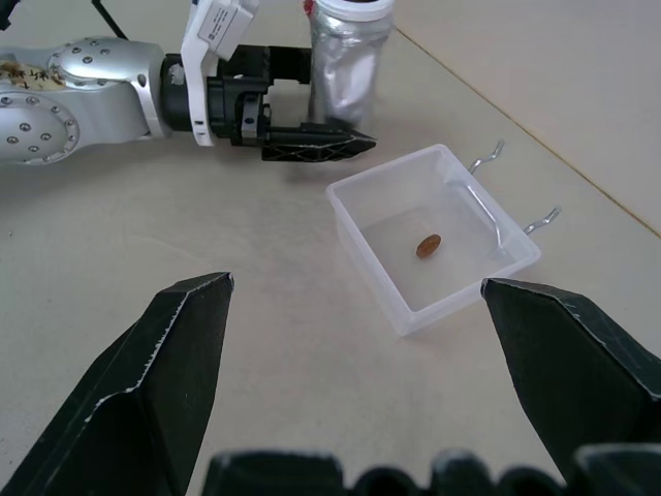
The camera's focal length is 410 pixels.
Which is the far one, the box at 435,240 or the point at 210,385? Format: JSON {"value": "box at 435,240"}
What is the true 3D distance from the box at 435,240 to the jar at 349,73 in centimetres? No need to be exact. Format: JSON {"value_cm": 14}
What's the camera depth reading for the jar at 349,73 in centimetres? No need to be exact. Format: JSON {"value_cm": 30}
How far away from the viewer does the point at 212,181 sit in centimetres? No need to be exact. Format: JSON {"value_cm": 34}
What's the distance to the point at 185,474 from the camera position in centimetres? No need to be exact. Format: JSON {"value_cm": 7}
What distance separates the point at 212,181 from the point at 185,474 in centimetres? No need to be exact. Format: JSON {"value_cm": 29}
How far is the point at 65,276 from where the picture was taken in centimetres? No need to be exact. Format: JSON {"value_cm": 29}
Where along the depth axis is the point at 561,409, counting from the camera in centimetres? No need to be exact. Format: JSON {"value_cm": 7}
